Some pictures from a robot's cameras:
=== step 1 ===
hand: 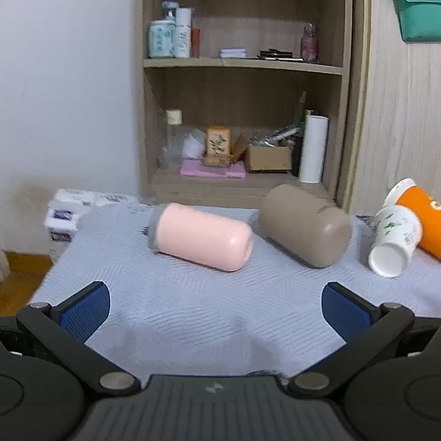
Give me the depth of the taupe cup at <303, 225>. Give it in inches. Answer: Approx. 14.8 inches
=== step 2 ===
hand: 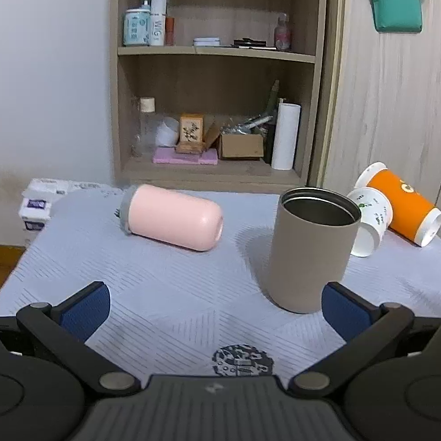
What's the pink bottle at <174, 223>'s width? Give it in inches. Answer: Approx. 2.5 inches
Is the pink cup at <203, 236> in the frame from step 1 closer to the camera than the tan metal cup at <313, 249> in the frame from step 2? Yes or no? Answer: No
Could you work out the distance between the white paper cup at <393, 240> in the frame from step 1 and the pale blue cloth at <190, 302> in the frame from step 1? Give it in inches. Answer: Approx. 9.7 inches
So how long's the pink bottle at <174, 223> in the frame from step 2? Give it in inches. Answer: Approx. 4.8 inches
